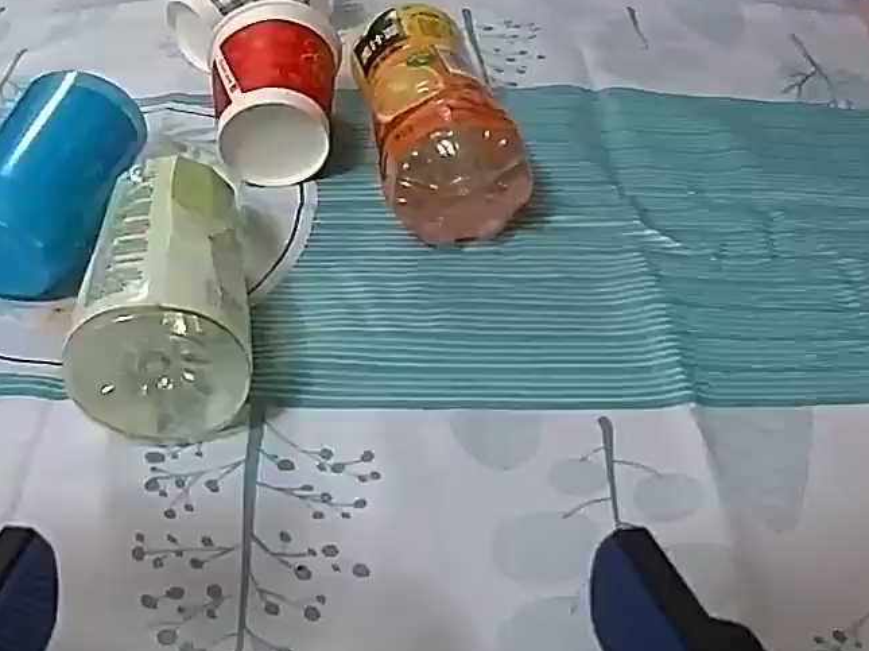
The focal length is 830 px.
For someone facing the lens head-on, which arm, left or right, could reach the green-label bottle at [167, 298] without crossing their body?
right
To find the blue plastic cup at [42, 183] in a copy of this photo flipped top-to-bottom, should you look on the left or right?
left
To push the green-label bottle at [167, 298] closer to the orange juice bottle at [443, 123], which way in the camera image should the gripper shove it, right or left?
right
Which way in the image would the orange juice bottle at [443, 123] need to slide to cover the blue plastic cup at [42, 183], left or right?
left
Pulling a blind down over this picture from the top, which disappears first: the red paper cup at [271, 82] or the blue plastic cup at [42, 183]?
the red paper cup
